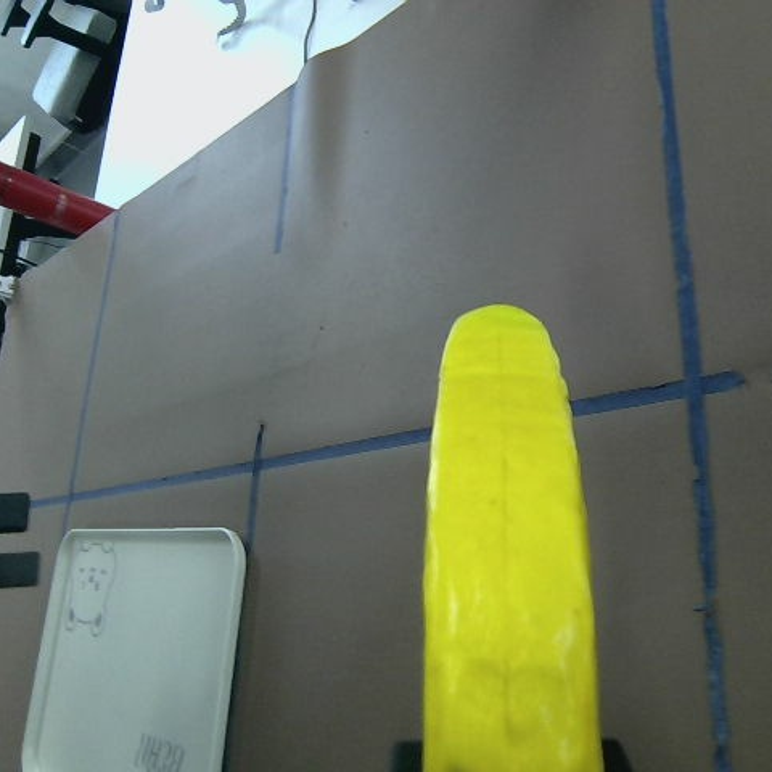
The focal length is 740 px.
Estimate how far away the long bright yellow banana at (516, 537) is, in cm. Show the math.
Actual size ≈ 2.7 cm
Edge pixels: (427, 537), (587, 537)
Apparent size = 587 - 427 = 160 px
Depth = focal length × actual size / apparent size = 740 × 2.7 / 160 = 12.5 cm
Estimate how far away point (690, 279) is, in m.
0.409
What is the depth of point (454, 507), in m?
0.126
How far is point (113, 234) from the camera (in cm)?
103.2
